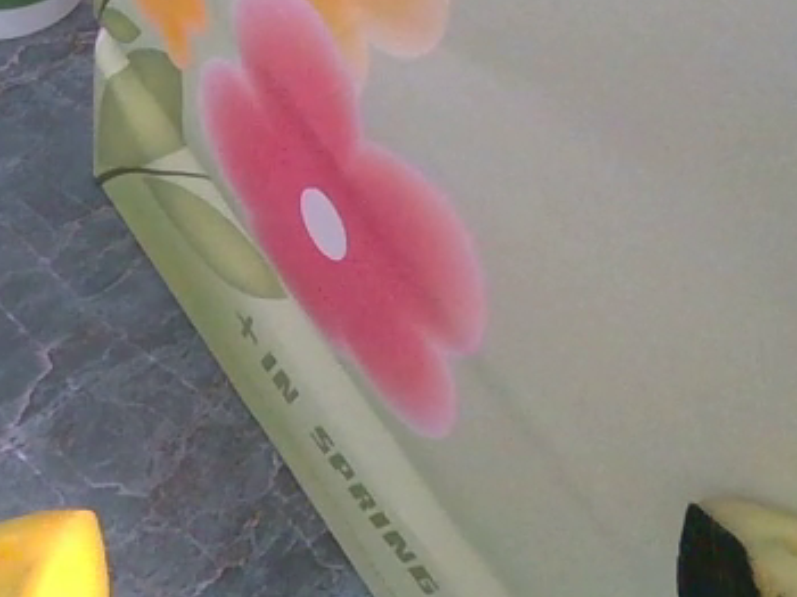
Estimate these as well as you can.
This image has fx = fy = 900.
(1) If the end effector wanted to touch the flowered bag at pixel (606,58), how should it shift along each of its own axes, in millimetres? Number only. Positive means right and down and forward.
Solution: 19, -50, 10
